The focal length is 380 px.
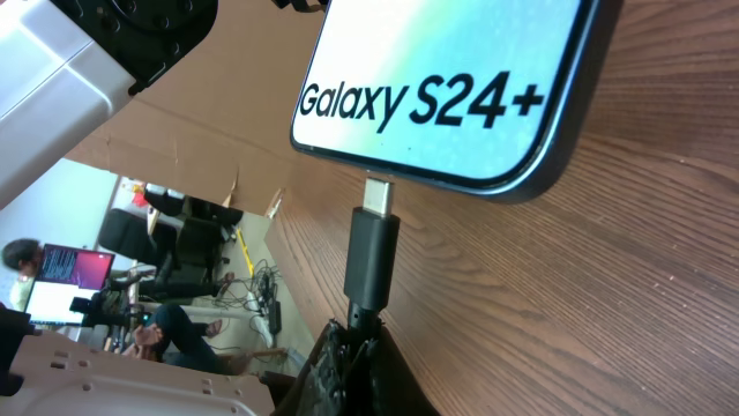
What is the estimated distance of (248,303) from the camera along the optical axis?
2.69 meters

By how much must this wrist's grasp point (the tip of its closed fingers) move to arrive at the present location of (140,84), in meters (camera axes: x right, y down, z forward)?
(-0.112, -0.095, 0.090)

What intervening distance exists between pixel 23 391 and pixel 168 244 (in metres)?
3.45

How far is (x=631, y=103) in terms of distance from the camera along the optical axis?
320 millimetres

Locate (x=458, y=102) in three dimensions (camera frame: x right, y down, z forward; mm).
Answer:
(15, -17, 61)

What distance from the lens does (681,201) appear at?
27.3cm

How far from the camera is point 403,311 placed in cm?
46.4

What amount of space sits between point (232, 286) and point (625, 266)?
119.74 inches

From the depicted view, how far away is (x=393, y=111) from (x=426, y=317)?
393mm

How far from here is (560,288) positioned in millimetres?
325

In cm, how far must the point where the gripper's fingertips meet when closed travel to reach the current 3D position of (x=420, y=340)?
36.1

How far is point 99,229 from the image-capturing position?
3.27 m

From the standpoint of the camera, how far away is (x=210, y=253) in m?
3.34

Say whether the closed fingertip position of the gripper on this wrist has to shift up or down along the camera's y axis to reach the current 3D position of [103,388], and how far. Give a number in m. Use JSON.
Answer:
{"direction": "down", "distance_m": 0.088}

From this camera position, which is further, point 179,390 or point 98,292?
point 98,292

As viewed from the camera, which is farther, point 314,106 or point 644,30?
point 644,30

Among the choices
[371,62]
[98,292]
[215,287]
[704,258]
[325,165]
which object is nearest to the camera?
[371,62]

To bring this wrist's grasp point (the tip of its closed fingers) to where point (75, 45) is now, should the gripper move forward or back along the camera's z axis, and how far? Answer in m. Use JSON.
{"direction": "forward", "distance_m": 0.072}

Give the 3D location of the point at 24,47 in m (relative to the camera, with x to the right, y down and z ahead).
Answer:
(-0.148, -0.069, 0.162)

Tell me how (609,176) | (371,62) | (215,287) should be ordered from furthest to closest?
(215,287) > (609,176) > (371,62)

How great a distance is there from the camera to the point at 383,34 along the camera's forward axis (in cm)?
8.1

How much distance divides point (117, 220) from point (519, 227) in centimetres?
361.1

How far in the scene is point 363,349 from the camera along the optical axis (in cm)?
7.6

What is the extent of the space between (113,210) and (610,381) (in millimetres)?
3736

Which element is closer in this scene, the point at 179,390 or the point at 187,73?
the point at 179,390

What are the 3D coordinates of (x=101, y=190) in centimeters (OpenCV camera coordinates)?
(-229.3, -13.8, 321.0)

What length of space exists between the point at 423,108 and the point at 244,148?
77.4 cm
